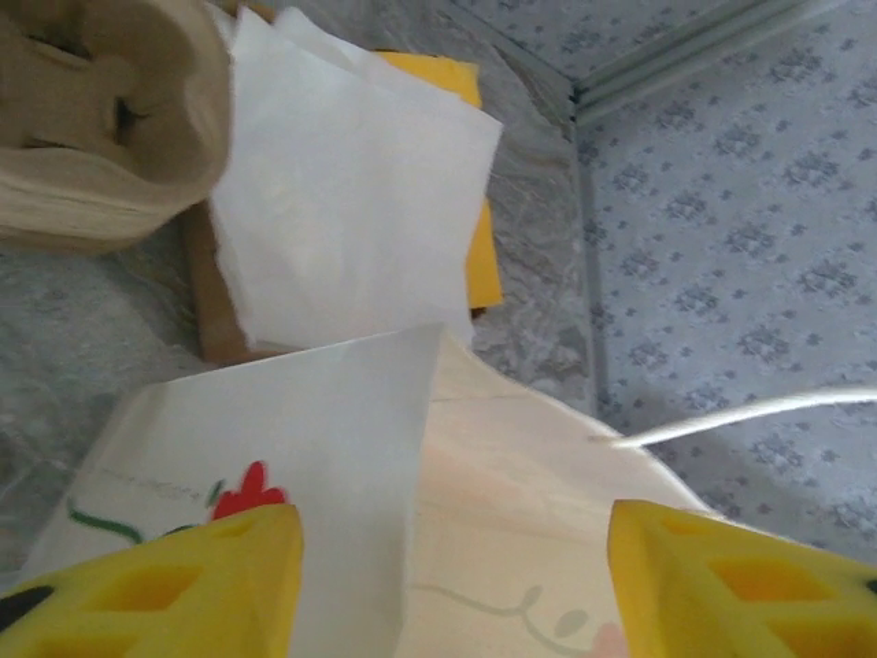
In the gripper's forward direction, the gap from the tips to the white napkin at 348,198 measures 12 inches.
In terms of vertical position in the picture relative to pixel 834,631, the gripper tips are further up.
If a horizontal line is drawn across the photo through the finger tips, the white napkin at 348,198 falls above it.
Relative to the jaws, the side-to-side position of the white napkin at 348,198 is 3 inches left.
